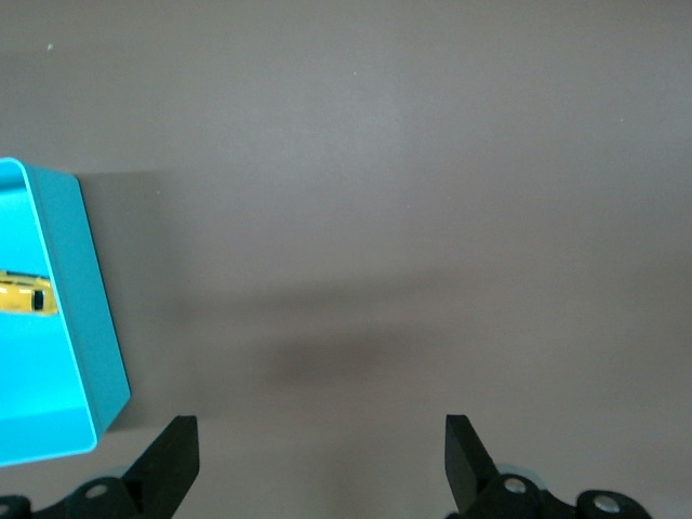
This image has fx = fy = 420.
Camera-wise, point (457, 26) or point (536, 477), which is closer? Point (457, 26), by the look of it.
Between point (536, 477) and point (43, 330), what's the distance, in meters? My estimate is 0.717 m.
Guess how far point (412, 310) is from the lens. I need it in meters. Point (412, 310) sits about 0.563 m away.
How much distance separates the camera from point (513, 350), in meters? The depth is 0.579 m.
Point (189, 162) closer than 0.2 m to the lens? no
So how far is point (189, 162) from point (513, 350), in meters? About 0.495 m, straight-line.
